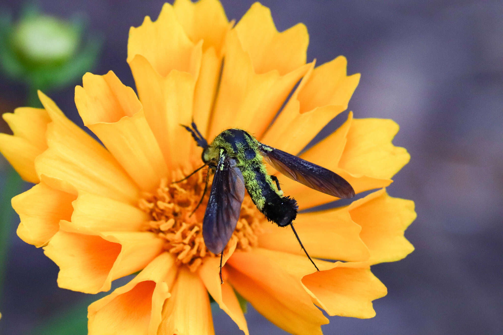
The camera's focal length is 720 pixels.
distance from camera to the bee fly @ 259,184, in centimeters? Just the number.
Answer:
7.9
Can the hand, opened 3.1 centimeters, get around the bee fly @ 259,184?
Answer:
Yes.
